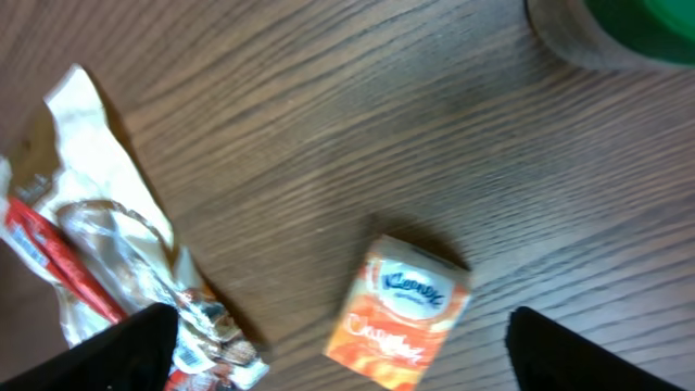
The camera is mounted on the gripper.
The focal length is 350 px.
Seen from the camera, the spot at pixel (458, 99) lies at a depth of 161 mm.
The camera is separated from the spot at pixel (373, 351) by 182 mm.
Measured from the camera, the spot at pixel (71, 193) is 220 mm away.
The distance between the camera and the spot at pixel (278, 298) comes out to 226 mm.
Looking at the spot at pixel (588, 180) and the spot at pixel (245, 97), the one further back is the spot at pixel (245, 97).
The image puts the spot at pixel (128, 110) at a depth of 214 mm.
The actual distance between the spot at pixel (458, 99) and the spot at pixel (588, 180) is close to 68 mm.
